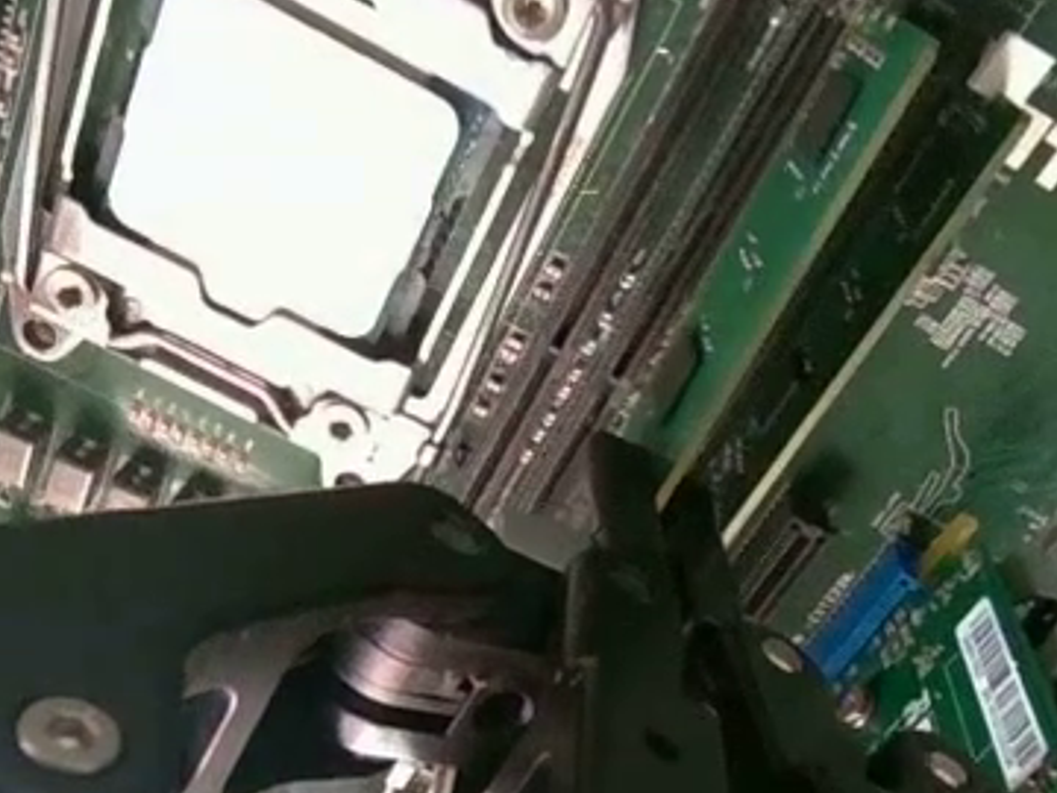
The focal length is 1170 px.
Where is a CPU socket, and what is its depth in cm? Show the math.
Position in the image: (347, 86)
Endpoints: (77, 90), (559, 205)
Apparent span = √((559 − 77)² + (205 − 90)²) = 496 px
Actual span ≈ 7.1 cm
Distance from the camera = focal length × actual span / apparent span = 1170 × 7.1 / 496 = 16.7 cm
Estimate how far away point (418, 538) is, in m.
0.116
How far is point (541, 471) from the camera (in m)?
0.191
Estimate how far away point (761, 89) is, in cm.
15.7
